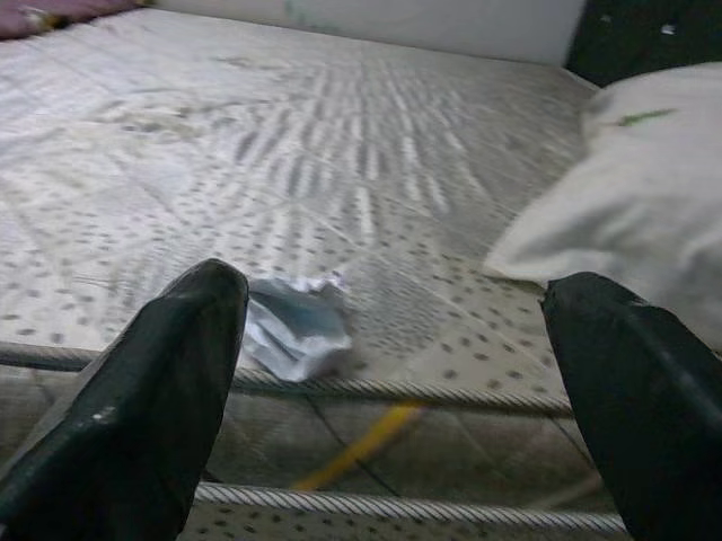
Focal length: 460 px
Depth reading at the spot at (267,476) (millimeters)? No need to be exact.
261

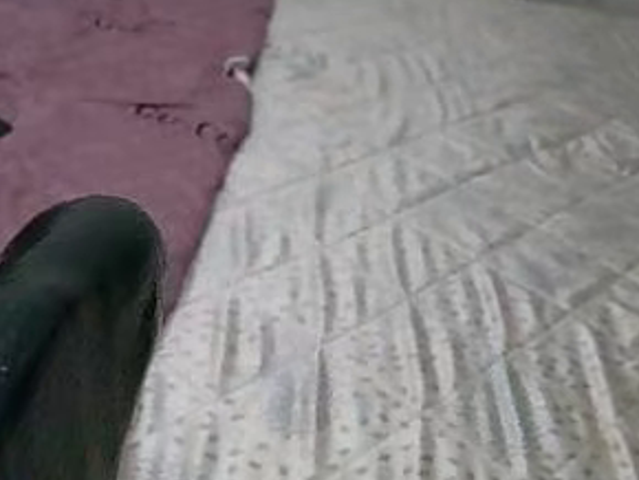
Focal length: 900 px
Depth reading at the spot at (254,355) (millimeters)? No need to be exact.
640

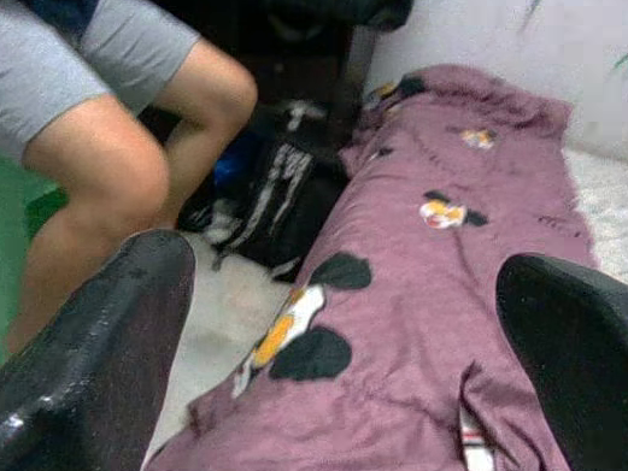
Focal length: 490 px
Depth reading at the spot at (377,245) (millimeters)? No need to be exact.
728

